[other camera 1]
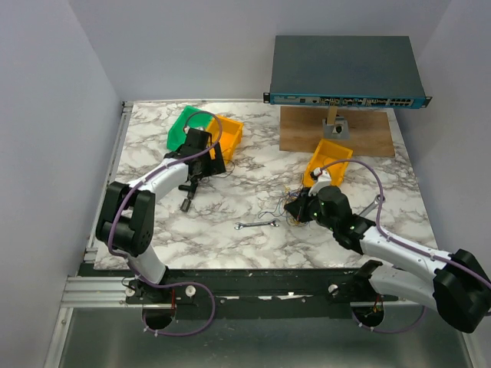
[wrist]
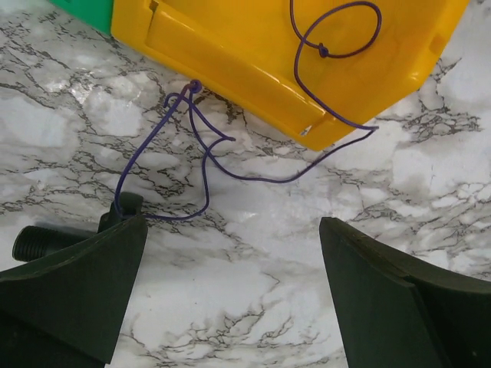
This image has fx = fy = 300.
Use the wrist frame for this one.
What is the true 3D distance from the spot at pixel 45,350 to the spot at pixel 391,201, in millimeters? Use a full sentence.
The vector from the spot at pixel 45,350 to the spot at pixel 391,201 has a length of 222 mm.
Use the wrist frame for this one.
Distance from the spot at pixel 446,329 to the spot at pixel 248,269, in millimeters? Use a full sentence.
The segment joining the spot at pixel 248,269 and the spot at pixel 446,329 has a length of 163 mm.
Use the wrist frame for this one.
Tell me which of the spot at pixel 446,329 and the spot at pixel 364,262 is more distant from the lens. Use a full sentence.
Depth comparison of the spot at pixel 446,329 and the spot at pixel 364,262: the farther is the spot at pixel 364,262.
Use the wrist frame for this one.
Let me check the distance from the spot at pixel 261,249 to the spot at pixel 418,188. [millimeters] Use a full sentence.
The 3D distance between the spot at pixel 261,249 and the spot at pixel 418,188 comes to 130 mm.
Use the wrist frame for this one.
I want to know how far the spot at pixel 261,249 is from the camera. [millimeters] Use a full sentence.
The spot at pixel 261,249 is at a depth of 213 mm.
